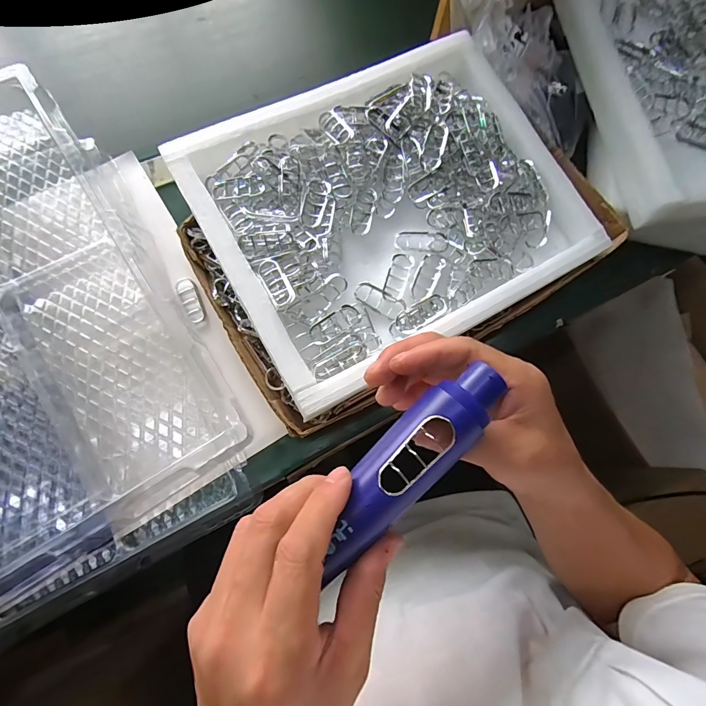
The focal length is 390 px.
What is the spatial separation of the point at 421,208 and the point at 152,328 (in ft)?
0.912

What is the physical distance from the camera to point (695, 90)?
0.421 meters

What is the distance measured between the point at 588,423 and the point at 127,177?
2.834 ft

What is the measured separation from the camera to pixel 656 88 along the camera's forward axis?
425mm

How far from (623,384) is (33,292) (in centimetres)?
95.9

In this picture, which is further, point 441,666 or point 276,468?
point 276,468

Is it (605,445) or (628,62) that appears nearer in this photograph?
(628,62)

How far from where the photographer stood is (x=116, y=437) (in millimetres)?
312

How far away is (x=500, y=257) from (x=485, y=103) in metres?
0.180

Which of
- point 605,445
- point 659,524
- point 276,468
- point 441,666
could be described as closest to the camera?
point 441,666

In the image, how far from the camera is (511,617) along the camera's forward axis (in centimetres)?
29.4

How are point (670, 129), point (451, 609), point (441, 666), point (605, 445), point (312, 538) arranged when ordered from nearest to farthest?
point (312, 538), point (441, 666), point (451, 609), point (670, 129), point (605, 445)

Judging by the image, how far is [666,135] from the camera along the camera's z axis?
1.384ft

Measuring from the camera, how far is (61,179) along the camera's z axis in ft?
1.199

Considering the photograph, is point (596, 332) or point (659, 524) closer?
point (659, 524)

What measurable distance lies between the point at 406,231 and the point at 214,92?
41.9cm

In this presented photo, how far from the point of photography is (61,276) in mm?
346

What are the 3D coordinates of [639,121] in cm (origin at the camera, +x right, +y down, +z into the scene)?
(29.3, -23.7, 39.8)

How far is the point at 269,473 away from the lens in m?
0.373

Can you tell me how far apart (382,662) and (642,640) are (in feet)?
0.653

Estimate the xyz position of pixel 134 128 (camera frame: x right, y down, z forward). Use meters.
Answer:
(-0.310, -0.319, 0.552)

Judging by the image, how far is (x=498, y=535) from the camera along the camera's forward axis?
443 millimetres

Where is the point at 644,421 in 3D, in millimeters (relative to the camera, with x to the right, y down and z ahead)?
(597, 140, 795)
